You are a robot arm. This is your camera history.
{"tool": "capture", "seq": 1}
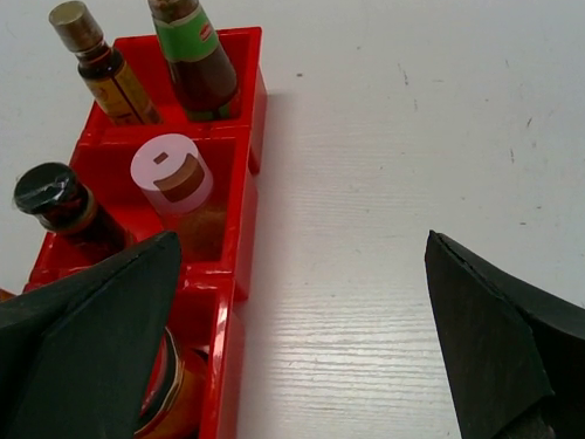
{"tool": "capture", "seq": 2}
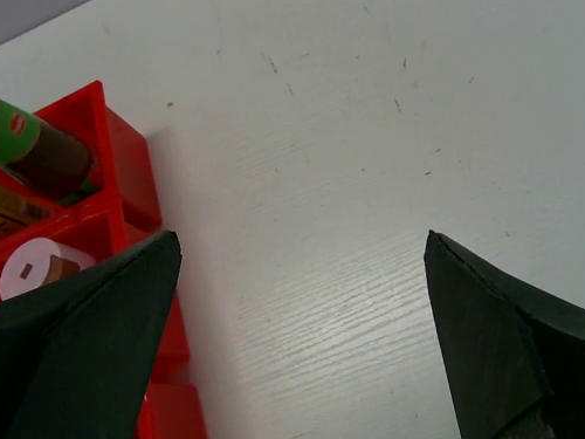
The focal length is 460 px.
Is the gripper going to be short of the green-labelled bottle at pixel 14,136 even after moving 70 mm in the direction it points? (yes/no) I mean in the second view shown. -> Yes.
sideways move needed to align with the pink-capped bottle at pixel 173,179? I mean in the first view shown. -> Left 90 mm.
